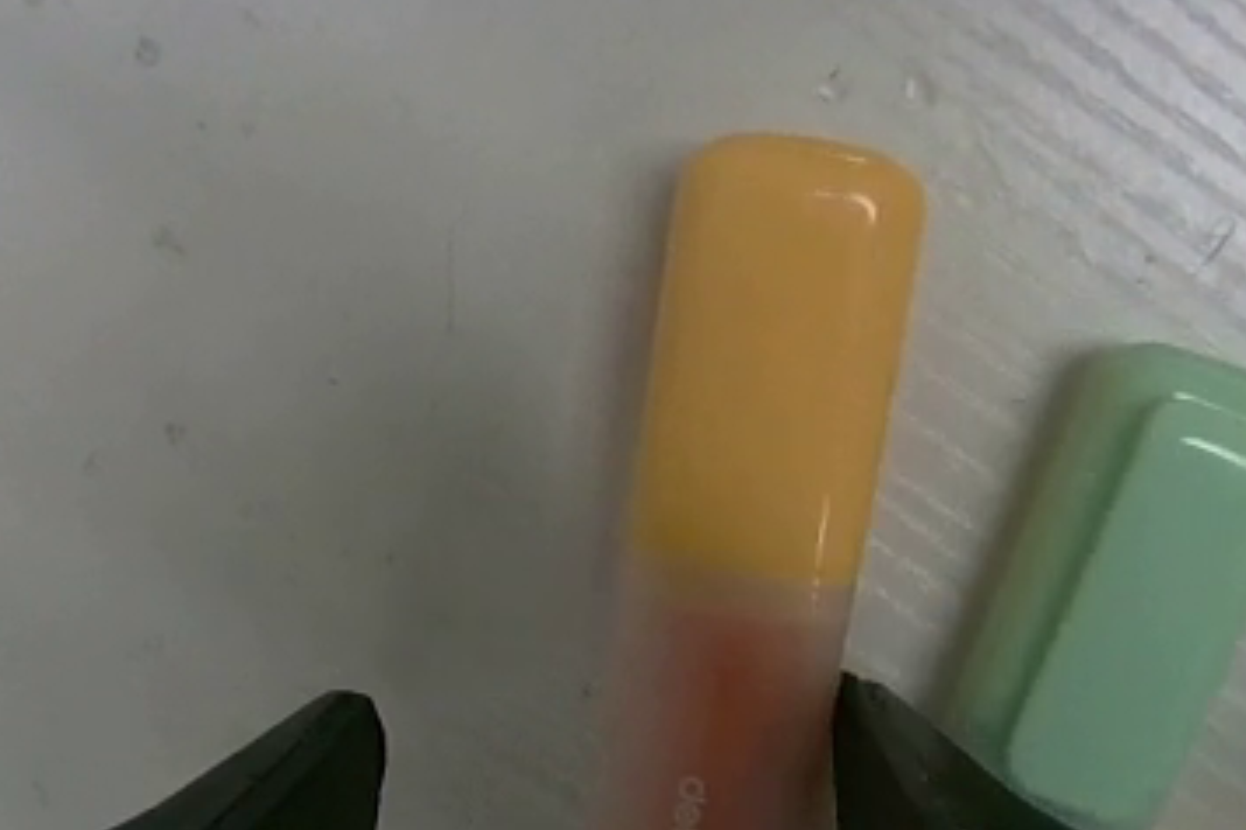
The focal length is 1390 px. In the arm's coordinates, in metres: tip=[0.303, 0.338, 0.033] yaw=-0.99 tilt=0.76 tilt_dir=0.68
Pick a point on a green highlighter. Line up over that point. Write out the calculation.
Green highlighter: pixel (1121, 600)
Spot straight below the gripper: (606, 717)
Offset right in the picture ~ 0.054 m
Offset up in the picture ~ 0.013 m
Picture right, in the arm's axes = (cos(yaw), sin(yaw)) = (cos(-0.99), sin(-0.99)) = (0.549, -0.836)
Picture up, in the arm's axes = (-sin(yaw), cos(yaw)) = (0.836, 0.549)
Move = offset right * picture right + offset up * picture up = 0.054 * (0.549, -0.836) + 0.013 * (0.836, 0.549) = (0.041, -0.038) m
Goal = tip + move = (0.303, 0.338) + (0.041, -0.038) = (0.344, 0.300) m
Distance to move = sqrt(0.041**2 + (-0.038)**2) = 0.056 m
Lined up before moving (within 0.02 m)? 0.056 >= 0.02, so no
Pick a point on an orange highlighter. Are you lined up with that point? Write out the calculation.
Orange highlighter: pixel (736, 705)
Spot straight below the gripper: (606, 717)
Offset right in the picture ~ 0.014 m
Offset up in the picture ~ 0.004 m
Picture right, in the arm's axes = (cos(yaw), sin(yaw)) = (cos(-0.99), sin(-0.99)) = (0.549, -0.836)
Picture up, in the arm's axes = (-sin(yaw), cos(yaw)) = (0.836, 0.549)
Move = offset right * picture right + offset up * picture up = 0.014 * (0.549, -0.836) + 0.004 * (0.836, 0.549) = (0.011, -0.010) m
Goal = tip + move = (0.303, 0.338) + (0.011, -0.010) = (0.314, 0.328) m
Distance to move = sqrt(0.011**2 + (-0.010)**2) = 0.015 m
Lined up (within 0.02 m)? 0.015 < 0.02, so yes
